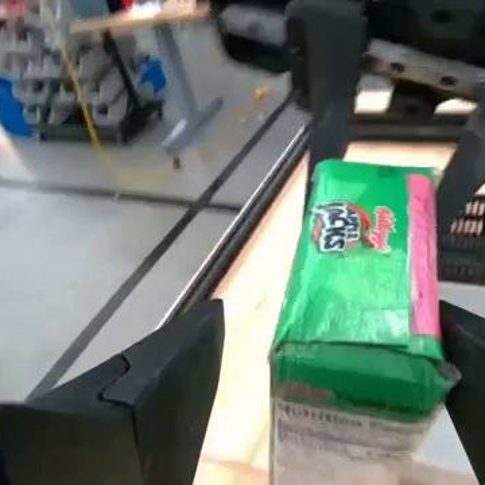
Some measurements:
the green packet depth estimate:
8 cm
